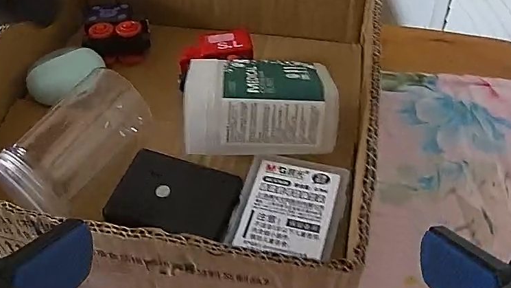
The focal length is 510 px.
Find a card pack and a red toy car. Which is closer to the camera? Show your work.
Card pack: at (290, 212), depth: about 26.3 cm
Red toy car: at (218, 45), depth: about 34.5 cm
Compare the depths: 26.3 < 34.5
Answer: card pack
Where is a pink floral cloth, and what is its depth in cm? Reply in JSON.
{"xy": [468, 146], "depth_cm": 32.8}
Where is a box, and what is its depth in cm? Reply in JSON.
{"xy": [208, 277], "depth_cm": 20.3}
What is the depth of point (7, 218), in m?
0.206
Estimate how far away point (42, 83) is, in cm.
33.4
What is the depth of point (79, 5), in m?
0.409
